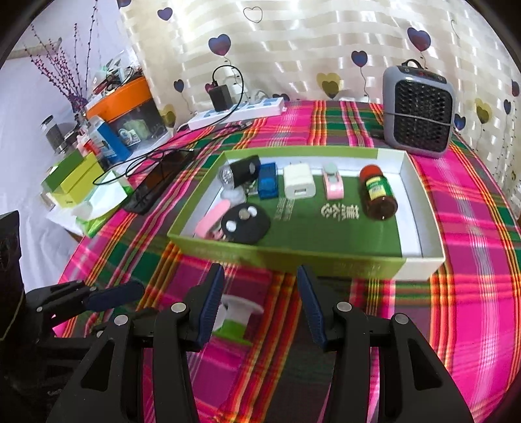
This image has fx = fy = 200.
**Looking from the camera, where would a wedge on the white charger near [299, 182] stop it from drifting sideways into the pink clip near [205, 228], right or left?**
Left

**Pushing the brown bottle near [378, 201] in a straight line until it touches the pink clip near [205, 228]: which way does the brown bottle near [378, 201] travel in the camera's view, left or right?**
Left

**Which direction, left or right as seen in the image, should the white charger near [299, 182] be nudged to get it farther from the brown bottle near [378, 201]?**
Left

